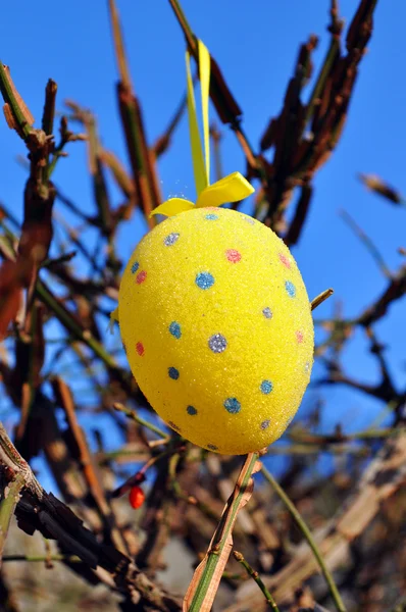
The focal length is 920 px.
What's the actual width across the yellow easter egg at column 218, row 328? 0.043 m
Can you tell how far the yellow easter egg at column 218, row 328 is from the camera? 0.207 m
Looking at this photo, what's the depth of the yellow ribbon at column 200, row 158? 0.244 m
